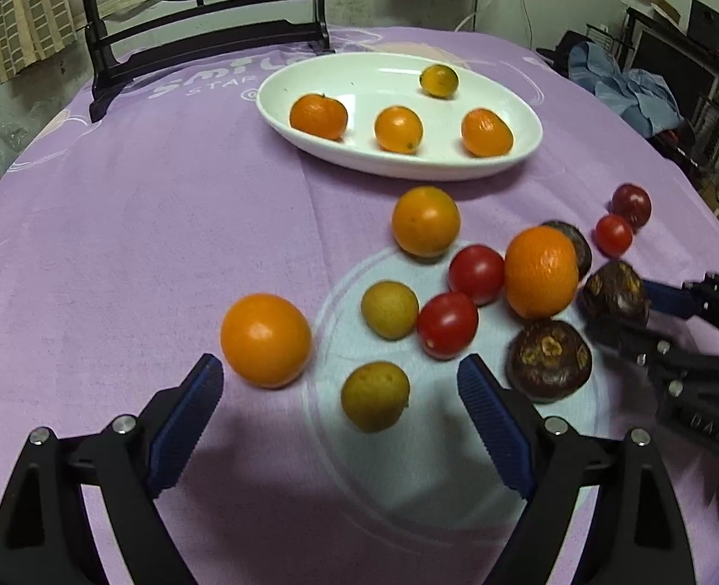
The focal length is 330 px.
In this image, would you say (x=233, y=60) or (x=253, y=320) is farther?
(x=233, y=60)

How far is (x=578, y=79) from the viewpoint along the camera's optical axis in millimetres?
770

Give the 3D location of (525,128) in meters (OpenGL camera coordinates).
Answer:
(0.154, 0.144, -0.248)

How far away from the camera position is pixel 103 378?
0.129 meters

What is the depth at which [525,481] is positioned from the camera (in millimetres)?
63

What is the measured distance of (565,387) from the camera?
0.406 feet

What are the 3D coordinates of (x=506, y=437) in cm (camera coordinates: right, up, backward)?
(4.0, -4.0, -7.8)

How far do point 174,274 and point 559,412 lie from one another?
21.7cm

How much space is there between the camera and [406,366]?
149 millimetres

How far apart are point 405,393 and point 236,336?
6.7cm

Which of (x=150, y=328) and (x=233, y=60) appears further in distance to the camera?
(x=233, y=60)

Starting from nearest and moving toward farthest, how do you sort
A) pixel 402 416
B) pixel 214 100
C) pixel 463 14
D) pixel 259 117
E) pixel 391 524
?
pixel 391 524 < pixel 402 416 < pixel 259 117 < pixel 214 100 < pixel 463 14

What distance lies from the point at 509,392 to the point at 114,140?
1.276 ft

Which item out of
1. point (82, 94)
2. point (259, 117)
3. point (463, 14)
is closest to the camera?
point (259, 117)

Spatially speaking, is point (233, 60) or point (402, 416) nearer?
point (402, 416)

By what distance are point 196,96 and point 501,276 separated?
35.8 centimetres

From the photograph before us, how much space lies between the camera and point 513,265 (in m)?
0.143

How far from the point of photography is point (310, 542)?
0.101 metres

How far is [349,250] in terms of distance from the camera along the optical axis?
18.5 centimetres

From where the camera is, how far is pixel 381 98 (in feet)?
0.979

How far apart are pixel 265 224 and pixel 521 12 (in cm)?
139.1

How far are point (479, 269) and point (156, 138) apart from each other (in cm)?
30.1

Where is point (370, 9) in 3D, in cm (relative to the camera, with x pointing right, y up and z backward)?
(5.4, 91.3, -79.6)
